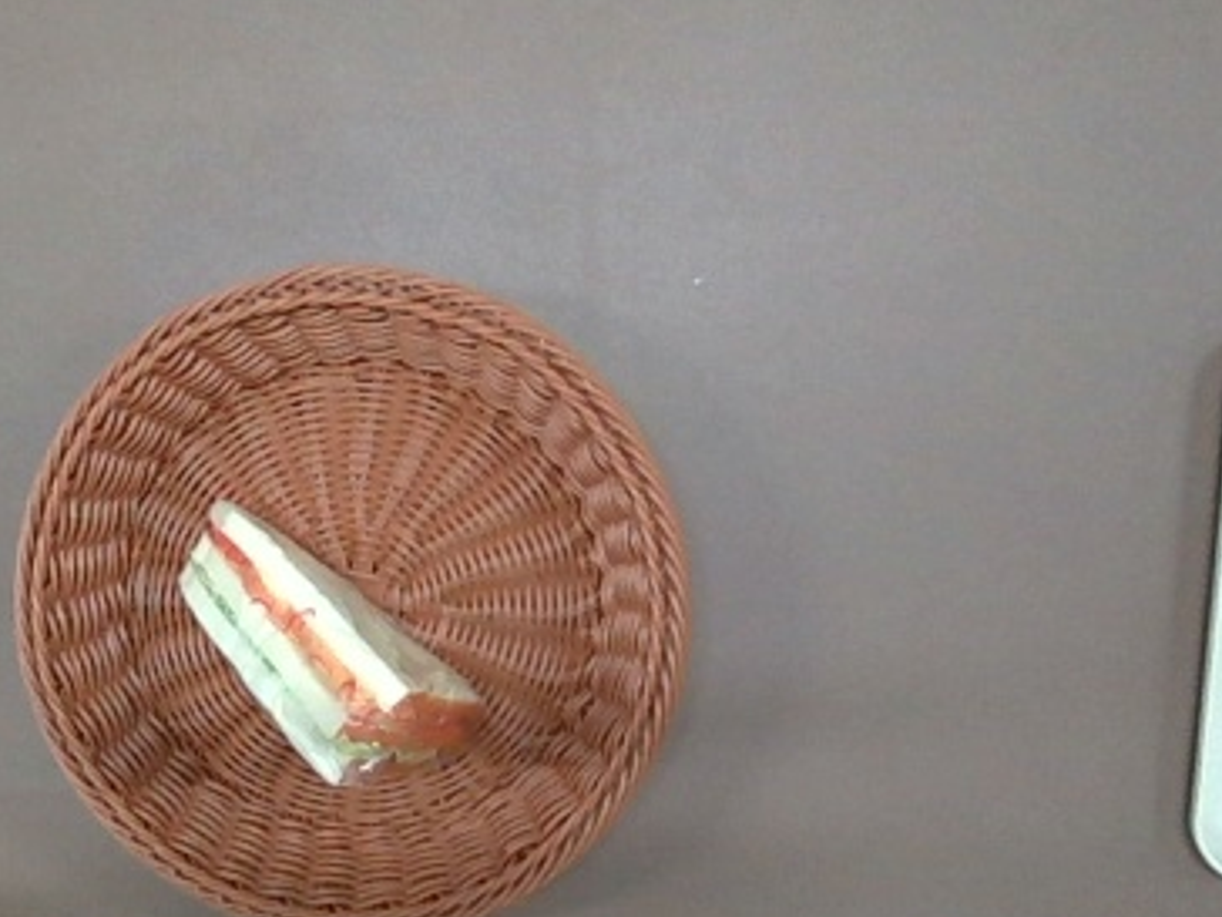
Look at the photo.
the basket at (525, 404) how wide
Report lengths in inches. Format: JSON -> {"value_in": 11.4}
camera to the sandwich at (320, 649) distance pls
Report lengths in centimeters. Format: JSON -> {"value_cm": 52.2}
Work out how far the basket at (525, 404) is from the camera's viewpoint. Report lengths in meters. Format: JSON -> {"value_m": 0.573}
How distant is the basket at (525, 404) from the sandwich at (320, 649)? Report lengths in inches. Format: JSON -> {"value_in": 5.7}
